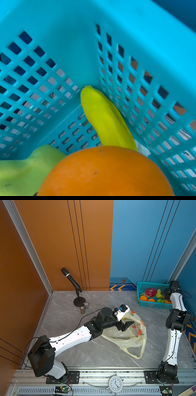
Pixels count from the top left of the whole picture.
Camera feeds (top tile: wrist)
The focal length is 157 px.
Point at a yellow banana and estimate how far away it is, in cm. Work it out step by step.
Location: (105, 120)
Edges: (94, 128), (120, 113)
Size in pixels = sqrt((120 - 94)**2 + (128 - 113)**2) = 30 px
True size ~ 2.8 cm
Depth = focal length * true size / size in pixels = 157 * 2.8 / 30 = 14.7 cm
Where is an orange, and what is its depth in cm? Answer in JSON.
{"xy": [105, 193], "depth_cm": 6.0}
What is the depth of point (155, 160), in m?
0.14
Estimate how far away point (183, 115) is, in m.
0.07
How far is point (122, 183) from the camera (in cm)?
6.2
